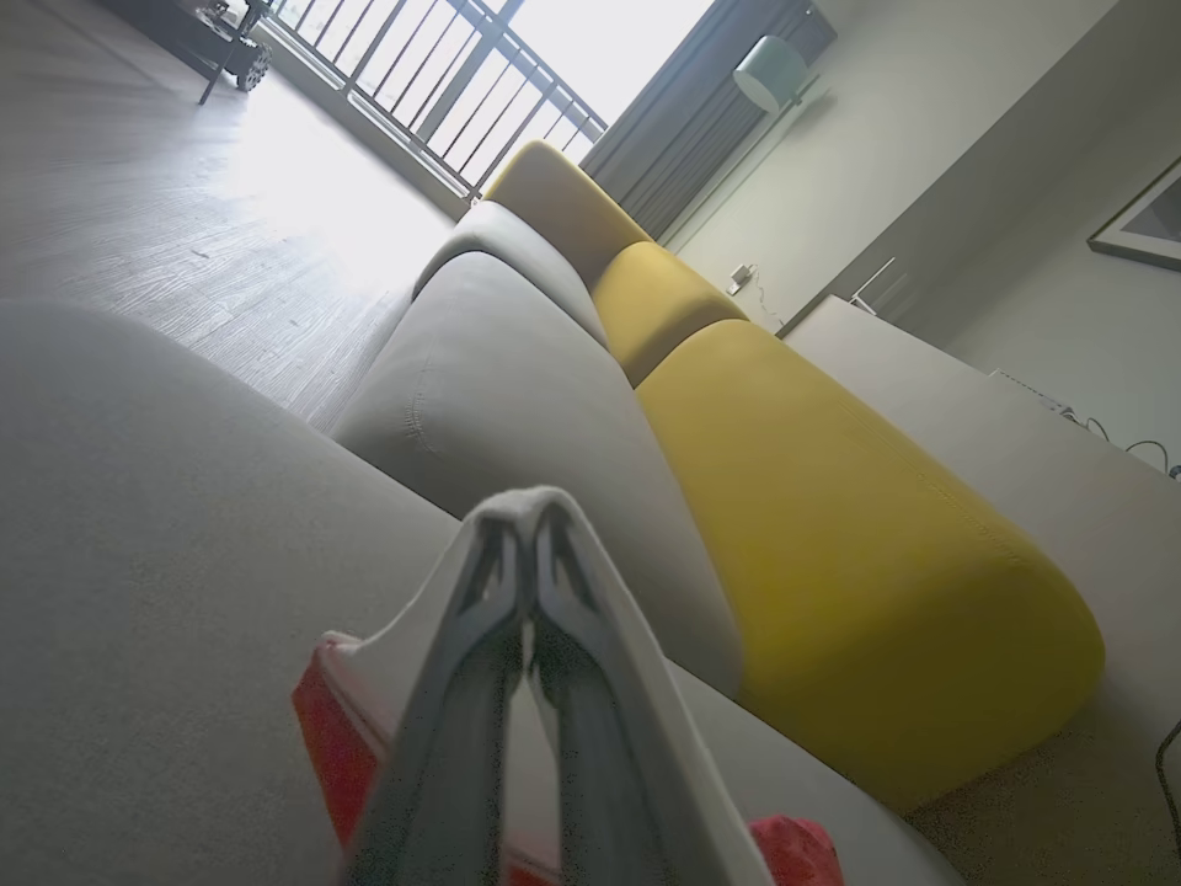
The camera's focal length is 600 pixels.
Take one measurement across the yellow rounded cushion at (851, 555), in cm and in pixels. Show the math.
Real size ≈ 43.6 cm
Endpoints: (742, 690), (931, 458)
Size in pixels = √((931 − 742)² + (690 − 458)²) = 299 px
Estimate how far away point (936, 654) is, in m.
0.696
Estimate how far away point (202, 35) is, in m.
2.138
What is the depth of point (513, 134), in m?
3.501
